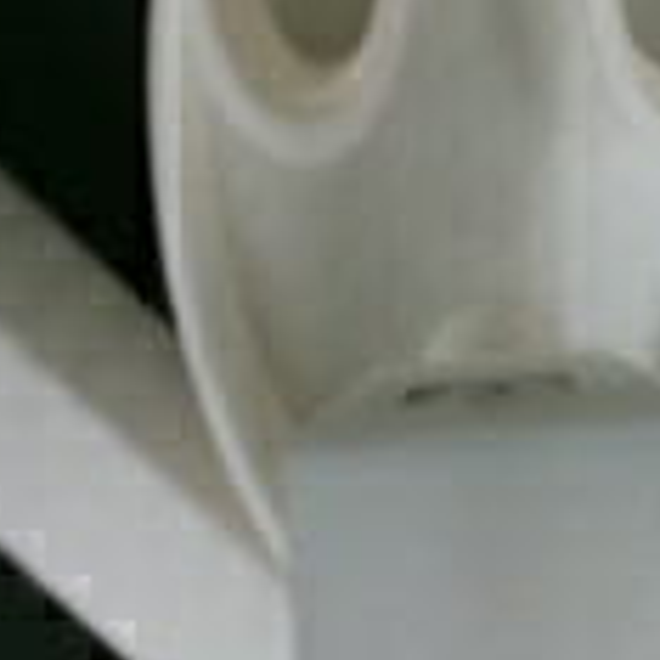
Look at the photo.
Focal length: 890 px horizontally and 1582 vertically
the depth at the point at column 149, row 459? ~14.8 centimetres
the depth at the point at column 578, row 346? ~15.2 centimetres
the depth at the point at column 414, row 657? ~7.3 centimetres
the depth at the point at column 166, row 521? ~14.9 centimetres
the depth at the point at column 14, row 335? ~14.9 centimetres
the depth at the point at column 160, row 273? ~17.2 centimetres
